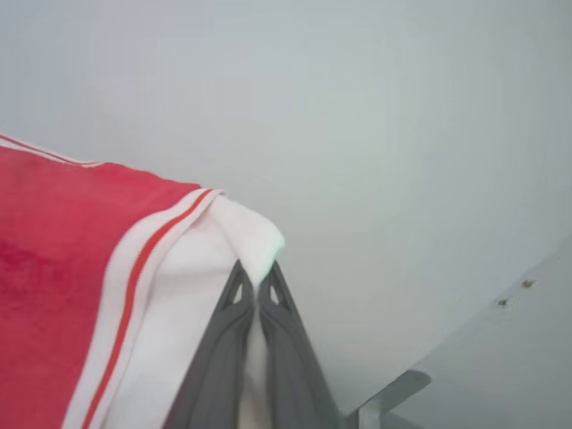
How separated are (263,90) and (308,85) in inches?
1.42

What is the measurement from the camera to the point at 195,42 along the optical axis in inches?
7.97

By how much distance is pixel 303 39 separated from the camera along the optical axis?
233 mm

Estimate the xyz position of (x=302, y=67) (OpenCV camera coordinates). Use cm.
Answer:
(1.2, -11.5, 23.0)

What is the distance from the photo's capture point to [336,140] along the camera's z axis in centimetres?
24.8

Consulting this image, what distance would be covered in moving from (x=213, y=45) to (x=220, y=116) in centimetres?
5.0

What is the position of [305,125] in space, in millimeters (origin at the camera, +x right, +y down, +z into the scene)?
(15, -71, 236)

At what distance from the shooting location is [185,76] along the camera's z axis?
21.4 centimetres

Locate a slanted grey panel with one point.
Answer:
(563, 345)

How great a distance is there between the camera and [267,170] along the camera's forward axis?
25.4 centimetres

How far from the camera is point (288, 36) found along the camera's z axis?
0.762 feet

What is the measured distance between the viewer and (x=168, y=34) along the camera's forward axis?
7.89 inches

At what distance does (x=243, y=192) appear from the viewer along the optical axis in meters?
0.25
